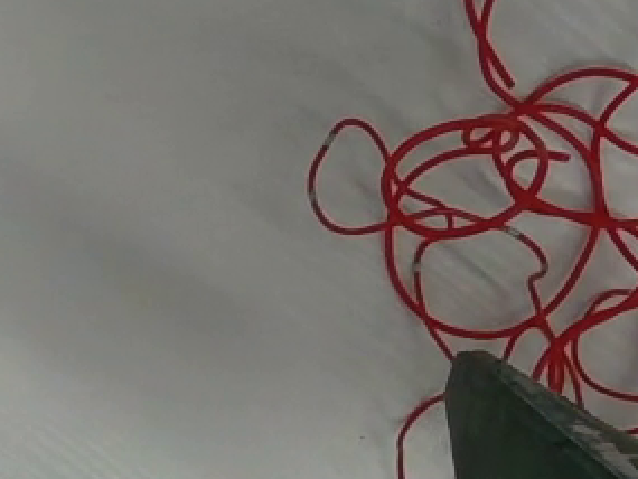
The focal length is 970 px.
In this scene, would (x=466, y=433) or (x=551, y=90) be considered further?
(x=551, y=90)

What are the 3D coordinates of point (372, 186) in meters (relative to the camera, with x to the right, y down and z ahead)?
(0.012, -0.013, 0.239)

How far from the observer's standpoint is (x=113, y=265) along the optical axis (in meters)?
0.240

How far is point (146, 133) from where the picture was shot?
0.770 feet

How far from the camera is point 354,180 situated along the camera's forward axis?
9.38 inches

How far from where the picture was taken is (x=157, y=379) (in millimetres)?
246

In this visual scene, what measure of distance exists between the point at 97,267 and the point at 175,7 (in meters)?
0.067

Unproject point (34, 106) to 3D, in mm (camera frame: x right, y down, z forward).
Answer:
(-70, -33, 232)

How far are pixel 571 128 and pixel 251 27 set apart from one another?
0.261 ft

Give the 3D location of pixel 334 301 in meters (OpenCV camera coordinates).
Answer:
(0.003, 0.015, 0.244)

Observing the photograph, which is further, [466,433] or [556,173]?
[556,173]

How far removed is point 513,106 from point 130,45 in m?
0.092

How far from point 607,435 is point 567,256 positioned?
0.136 m

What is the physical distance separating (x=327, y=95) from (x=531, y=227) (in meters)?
0.059

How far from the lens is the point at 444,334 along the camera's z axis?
0.246 m

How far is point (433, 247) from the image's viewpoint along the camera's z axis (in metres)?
0.242

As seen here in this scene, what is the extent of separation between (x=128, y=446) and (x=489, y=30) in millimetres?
138

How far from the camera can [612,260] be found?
244 mm

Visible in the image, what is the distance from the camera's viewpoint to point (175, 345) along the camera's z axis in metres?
0.245

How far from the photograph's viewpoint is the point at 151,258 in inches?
9.47
